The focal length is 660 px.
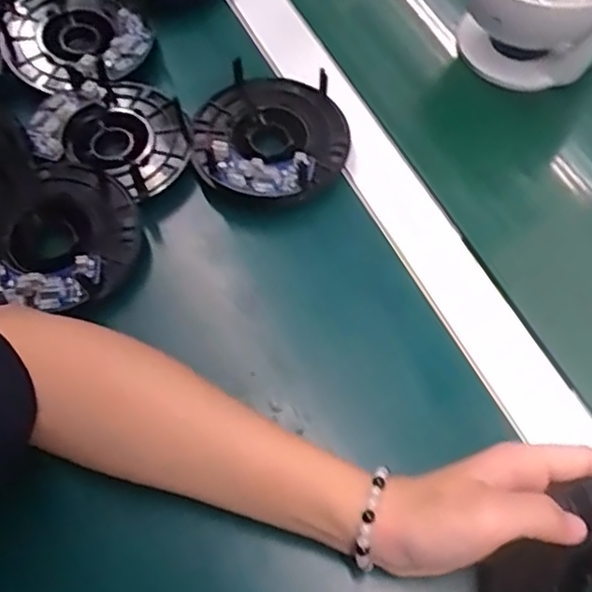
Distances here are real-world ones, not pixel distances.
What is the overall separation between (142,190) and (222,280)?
0.267 feet

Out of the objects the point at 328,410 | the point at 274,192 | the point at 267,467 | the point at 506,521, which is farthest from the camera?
the point at 274,192

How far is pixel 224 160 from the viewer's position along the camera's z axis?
420mm

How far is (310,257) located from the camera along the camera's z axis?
0.409 m

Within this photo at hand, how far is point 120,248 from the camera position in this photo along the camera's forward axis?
0.404 metres

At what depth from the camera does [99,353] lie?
31.6 centimetres

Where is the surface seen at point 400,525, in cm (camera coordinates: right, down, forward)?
(4.5, 9.9, 27.9)

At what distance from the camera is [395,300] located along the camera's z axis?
384 millimetres

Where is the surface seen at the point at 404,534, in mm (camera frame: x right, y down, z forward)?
(47, 103, 279)

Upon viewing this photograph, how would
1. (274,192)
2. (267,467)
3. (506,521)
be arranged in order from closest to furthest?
(506,521) → (267,467) → (274,192)

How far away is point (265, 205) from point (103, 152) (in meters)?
0.121

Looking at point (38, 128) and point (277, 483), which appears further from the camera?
point (38, 128)

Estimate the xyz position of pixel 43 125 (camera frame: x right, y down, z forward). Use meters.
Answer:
(-0.162, -0.109, 0.441)

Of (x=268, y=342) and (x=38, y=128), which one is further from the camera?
(x=38, y=128)

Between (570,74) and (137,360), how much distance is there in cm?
36.5

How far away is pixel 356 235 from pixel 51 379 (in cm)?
19.3

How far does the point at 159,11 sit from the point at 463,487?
0.416 meters

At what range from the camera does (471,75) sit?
49.8 cm

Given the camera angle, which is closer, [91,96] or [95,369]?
[95,369]

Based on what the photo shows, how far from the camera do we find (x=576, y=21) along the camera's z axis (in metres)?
0.429

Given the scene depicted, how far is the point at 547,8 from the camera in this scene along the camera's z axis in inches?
16.49

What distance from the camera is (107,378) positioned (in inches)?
12.19
